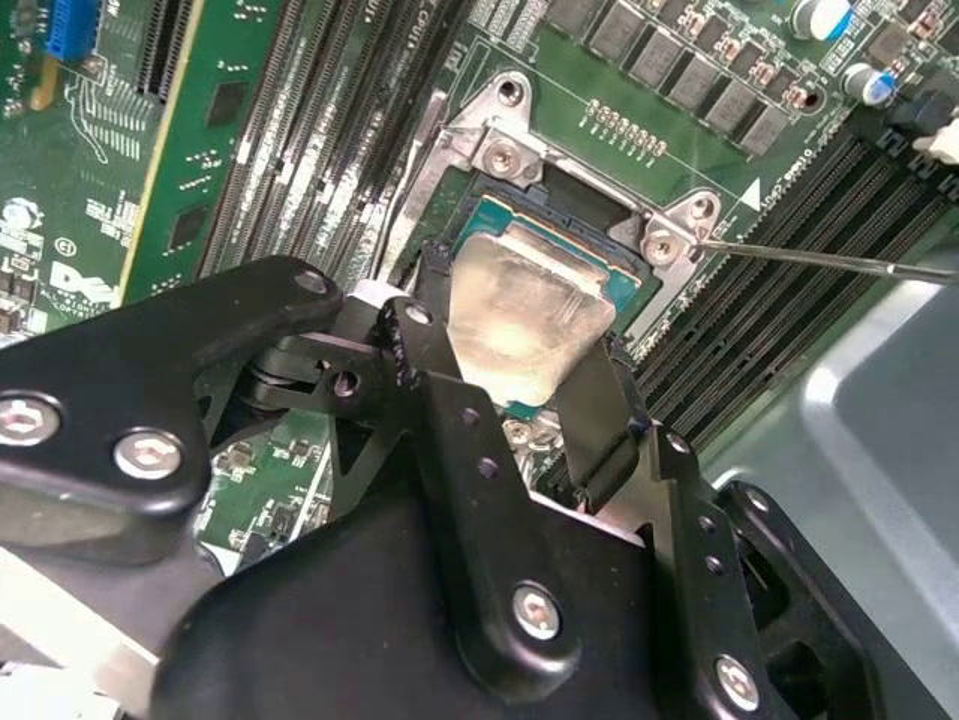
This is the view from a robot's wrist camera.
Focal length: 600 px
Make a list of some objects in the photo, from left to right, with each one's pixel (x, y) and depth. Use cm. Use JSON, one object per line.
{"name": "blue connector", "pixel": [74, 23], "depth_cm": 11.7}
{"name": "grey metal panel", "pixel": [110, 626], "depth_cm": 5.3}
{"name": "green motherboard", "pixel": [149, 147], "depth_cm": 13.9}
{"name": "black RAM slot", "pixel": [168, 20], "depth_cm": 11.6}
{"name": "black RAM slot", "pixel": [224, 228], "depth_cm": 14.7}
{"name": "green RAM module", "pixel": [225, 51], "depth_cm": 10.8}
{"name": "black RAM slot", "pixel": [262, 212], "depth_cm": 14.5}
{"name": "black RAM slot", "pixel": [415, 72], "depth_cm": 12.9}
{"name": "metal CPU socket bracket", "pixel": [492, 135], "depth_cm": 13.4}
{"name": "black RAM slot", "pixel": [746, 333], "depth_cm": 16.9}
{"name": "grey metal panel", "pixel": [862, 455], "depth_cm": 15.6}
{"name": "cylindrical capacitor", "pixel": [865, 84], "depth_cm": 12.5}

